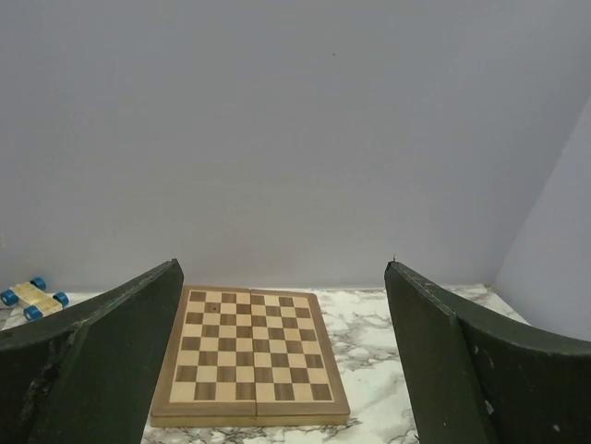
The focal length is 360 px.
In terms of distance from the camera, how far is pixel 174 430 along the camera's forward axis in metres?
0.492

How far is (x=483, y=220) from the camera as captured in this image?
908 mm

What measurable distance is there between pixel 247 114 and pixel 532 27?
22.84 inches

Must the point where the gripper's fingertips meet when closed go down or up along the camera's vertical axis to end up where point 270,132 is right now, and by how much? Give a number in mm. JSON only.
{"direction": "up", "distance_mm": 189}

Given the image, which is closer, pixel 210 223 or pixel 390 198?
pixel 210 223

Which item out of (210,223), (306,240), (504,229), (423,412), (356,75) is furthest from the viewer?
(504,229)

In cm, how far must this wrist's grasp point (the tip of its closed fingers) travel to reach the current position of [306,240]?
64.1

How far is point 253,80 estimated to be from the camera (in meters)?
0.606

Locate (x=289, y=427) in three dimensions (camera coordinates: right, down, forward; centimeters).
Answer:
(-1.2, 29.6, 52.9)

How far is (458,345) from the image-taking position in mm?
83

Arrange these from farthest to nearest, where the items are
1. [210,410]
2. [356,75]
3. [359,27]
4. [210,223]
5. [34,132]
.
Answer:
[210,223]
[356,75]
[359,27]
[34,132]
[210,410]

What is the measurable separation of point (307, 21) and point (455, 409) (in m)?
0.625

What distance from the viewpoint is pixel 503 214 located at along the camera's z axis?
916 mm

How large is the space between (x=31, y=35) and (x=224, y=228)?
416mm

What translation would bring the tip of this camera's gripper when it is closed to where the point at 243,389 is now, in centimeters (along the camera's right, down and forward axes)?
(-7.6, 22.7, 39.2)

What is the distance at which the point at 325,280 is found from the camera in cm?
85.9

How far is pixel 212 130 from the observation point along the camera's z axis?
62.8 cm

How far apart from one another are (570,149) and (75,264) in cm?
110.5

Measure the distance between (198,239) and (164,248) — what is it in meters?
0.066

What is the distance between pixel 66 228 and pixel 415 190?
70.0 cm

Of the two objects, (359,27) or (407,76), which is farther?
(407,76)

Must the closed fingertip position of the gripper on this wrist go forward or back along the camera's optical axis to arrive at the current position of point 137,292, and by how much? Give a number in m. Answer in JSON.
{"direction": "back", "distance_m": 0.039}

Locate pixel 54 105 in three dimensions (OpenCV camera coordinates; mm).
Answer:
(-370, -183, 545)

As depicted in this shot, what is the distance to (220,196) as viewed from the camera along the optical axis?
0.689 meters

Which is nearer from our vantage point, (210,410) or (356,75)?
(210,410)

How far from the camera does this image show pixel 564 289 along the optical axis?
0.847 meters

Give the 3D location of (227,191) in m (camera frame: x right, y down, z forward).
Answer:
(-0.134, -0.067, 0.688)
